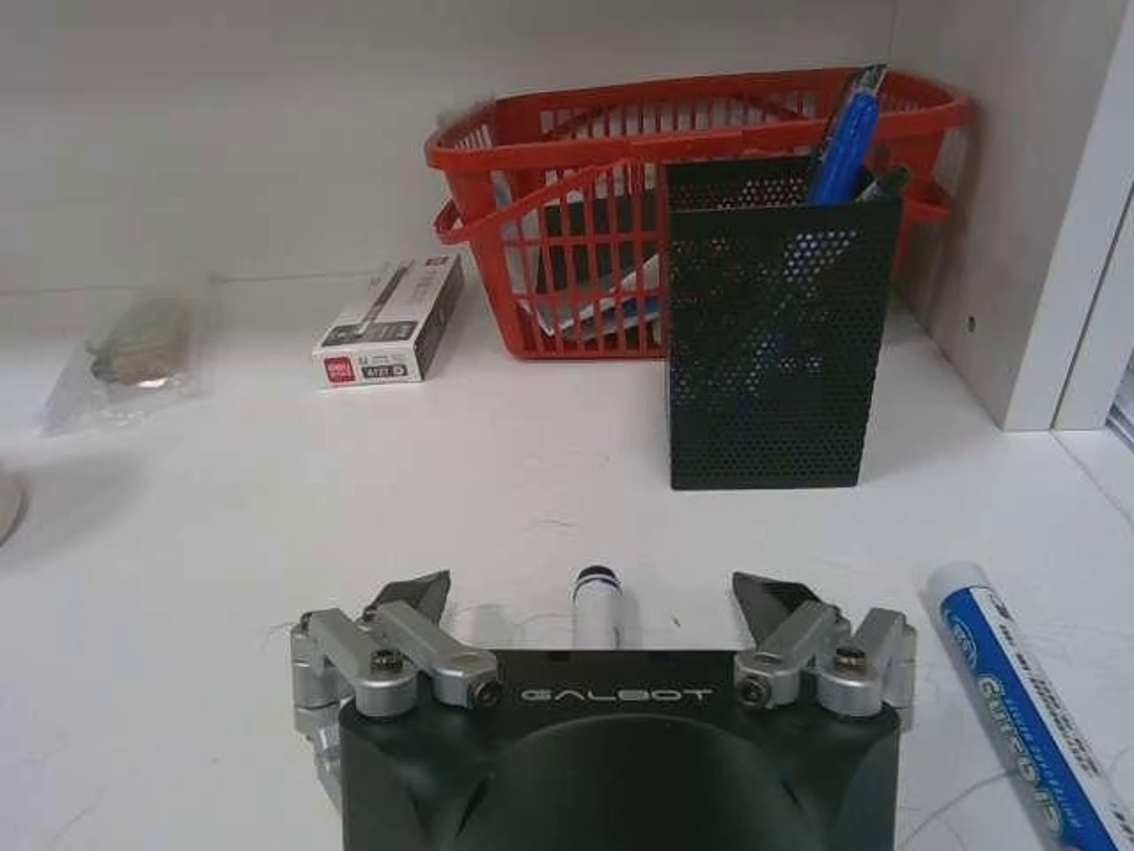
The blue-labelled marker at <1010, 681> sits 17.2 cm from the camera.
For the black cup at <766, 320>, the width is 7.1 cm.
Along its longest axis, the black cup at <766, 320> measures 12.9 cm.
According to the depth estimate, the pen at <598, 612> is 21.3 cm from the camera.
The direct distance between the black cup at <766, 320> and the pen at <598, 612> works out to 11.1 cm.
